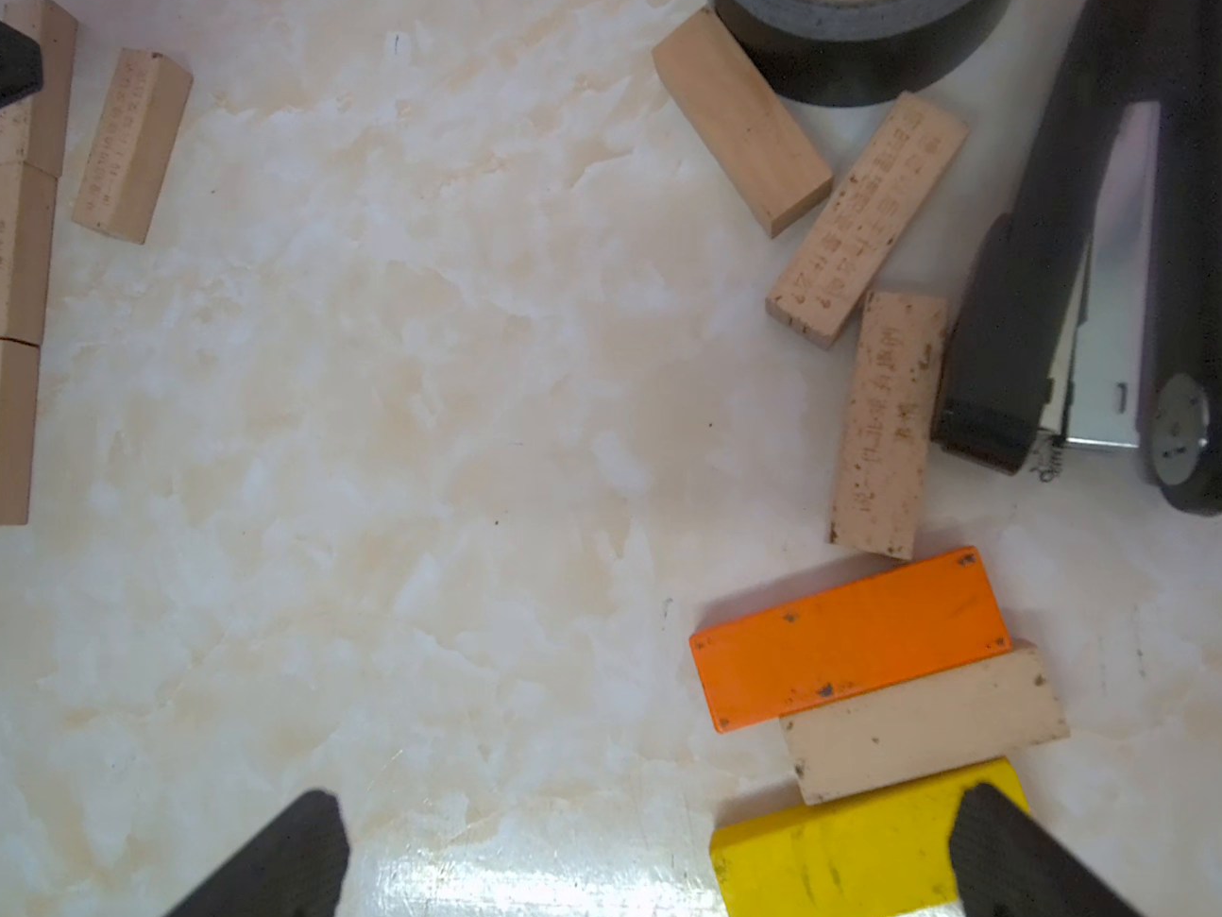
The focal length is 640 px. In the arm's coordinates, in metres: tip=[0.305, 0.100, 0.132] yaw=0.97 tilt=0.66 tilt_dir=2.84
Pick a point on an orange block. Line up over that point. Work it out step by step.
Orange block: pixel (850, 635)
Where the gripper would land: (717, 697)
Error right in the image ≈ 0.039 m
Error up in the image ≈ 0.019 m
Image right, in the arm's axes = (cos(yaw), sin(yaw)) = (cos(0.97), sin(0.97)) = (0.565, 0.825)
Image up, in the arm's axes = (-sin(yaw), cos(yaw)) = (-0.825, 0.565)
Move = error right × image right + error up × image up = 0.039 × (0.565, 0.825) + 0.019 × (-0.825, 0.565) = (0.006, 0.043) m
New position = tip + move = (0.305, 0.100) + (0.006, 0.043) = (0.311, 0.143) m
Length of the move = √(0.006² + 0.043²) = 0.043 m
Lined up before the move (within 0.02 m)? 0.043 ≥ 0.02, so no
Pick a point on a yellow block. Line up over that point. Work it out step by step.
Yellow block: pixel (826, 861)
Where the gripper would land: (717, 697)
Error right in the image ≈ 0.030 m
Error up in the image ≈ -0.041 m
Image right, in the arm's axes = (cos(yaw), sin(yaw)) = (cos(0.97), sin(0.97)) = (0.565, 0.825)
Image up, in the arm's axes = (-sin(yaw), cos(yaw)) = (-0.825, 0.565)
Move = error right × image right + error up × image up = 0.030 × (0.565, 0.825) + (-0.041) × (-0.825, 0.565) = (0.051, 0.002) m
New position = tip + move = (0.305, 0.100) + (0.051, 0.002) = (0.356, 0.102) m
Length of the move = √(0.051² + 0.002²) = 0.051 m
Lined up before the move (within 0.02 m)? 0.051 ≥ 0.02, so no
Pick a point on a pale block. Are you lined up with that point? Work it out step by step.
Pale block: pixel (925, 724)
Where the gripper would land: (717, 697)
Error right in the image ≈ 0.059 m
Error up in the image ≈ -0.005 m
Image right, in the arm's axes = (cos(yaw), sin(yaw)) = (cos(0.97), sin(0.97)) = (0.565, 0.825)
Image up, in the arm's axes = (-sin(yaw), cos(yaw)) = (-0.825, 0.565)
Move = error right × image right + error up × image up = 0.059 × (0.565, 0.825) + (-0.005) × (-0.825, 0.565) = (0.037, 0.046) m
New position = tip + move = (0.305, 0.100) + (0.037, 0.046) = (0.342, 0.146) m
Length of the move = √(0.037² + 0.046²) = 0.059 m
Lined up (within 0.02 m)? 0.059 ≥ 0.02, so no
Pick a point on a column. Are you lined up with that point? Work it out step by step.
Column: pixel (3, 269)
Where the gripper would land: (717, 697)
Error right in the image ≈ -0.312 m
Error up in the image ≈ 0.157 m
Image right, in the arm's axes = (cos(yaw), sin(yaw)) = (cos(0.97), sin(0.97)) = (0.565, 0.825)
Image up, in the arm's axes = (-sin(yaw), cos(yaw)) = (-0.825, 0.565)
Move = error right × image right + error up × image up = -0.312 × (0.565, 0.825) + 0.157 × (-0.825, 0.565) = (-0.306, -0.169) m
New position = tip + move = (0.305, 0.100) + (-0.306, -0.169) = (-0.001, -0.069) m
Length of the move = √((-0.306)² + (-0.169)²) = 0.350 m
Lined up (within 0.02 m)? 0.350 ≥ 0.02, so no
